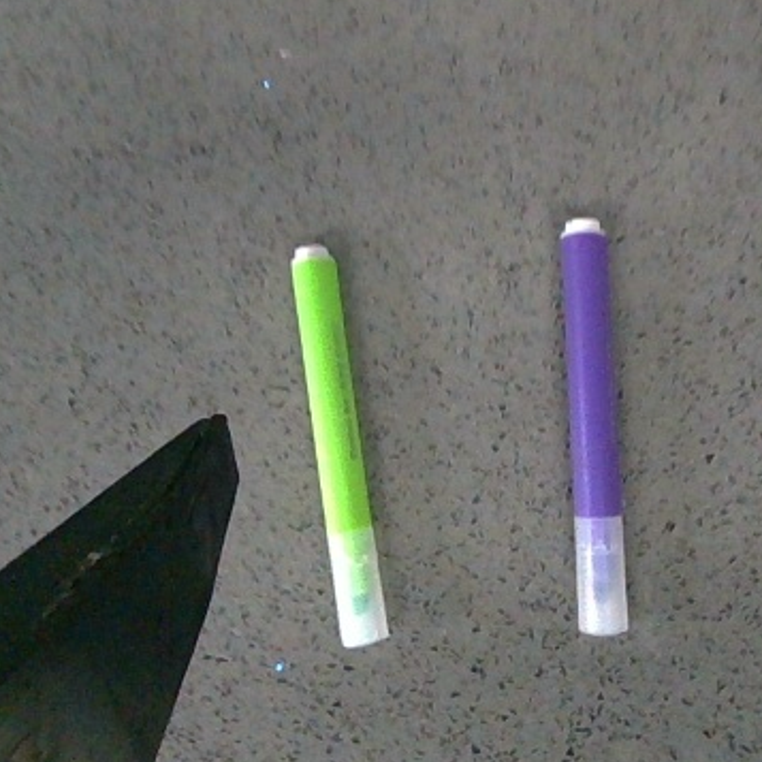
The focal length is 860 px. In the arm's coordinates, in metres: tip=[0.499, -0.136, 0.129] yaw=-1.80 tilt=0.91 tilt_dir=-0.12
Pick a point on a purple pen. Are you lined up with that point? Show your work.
Purple pen: at (600, 560)
Where the gripper would land if it went straight down: (584, 554)
Error right in the picture: about 0.006 m
Error up in the picture: about -0.002 m
Picture right, in the arm's axes = (cos(yaw), sin(yaw)) = (cos(-1.80), sin(-1.80)) = (-0.227, -0.974)
Picture up, in the arm's axes = (-sin(yaw), cos(yaw)) = (0.974, -0.227)
Move = error right * picture right + error up * picture up = 0.006 * (-0.227, -0.974) + (-0.002) * (0.974, -0.227) = (-0.003, -0.005) m
Goal = tip + move = (0.499, -0.136) + (-0.003, -0.005) = (0.496, -0.141) m
Distance to move = sqrt((-0.003)^2 + (-0.005)^2) = 0.006 m
Lined up (within 0.02 m)? 0.006 < 0.02, so yes
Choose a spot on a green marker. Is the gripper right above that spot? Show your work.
Green marker: at (363, 624)
Where the gripper would land if it went straight down: (584, 554)
Error right in the picture: about -0.070 m
Error up in the picture: about -0.021 m
Picture right, in the arm's axes = (cos(yaw), sin(yaw)) = (cos(-1.80), sin(-1.80)) = (-0.227, -0.974)
Picture up, in the arm's axes = (-sin(yaw), cos(yaw)) = (0.974, -0.227)
Move = error right * picture right + error up * picture up = -0.070 * (-0.227, -0.974) + (-0.021) * (0.974, -0.227) = (-0.005, 0.073) m
Goal = tip + move = (0.499, -0.136) + (-0.005, 0.073) = (0.494, -0.063) m
Distance to move = sqrt((-0.005)^2 + 0.073^2) = 0.073 m
Lined up (within 0.02 m)? 0.073 >= 0.02, so no
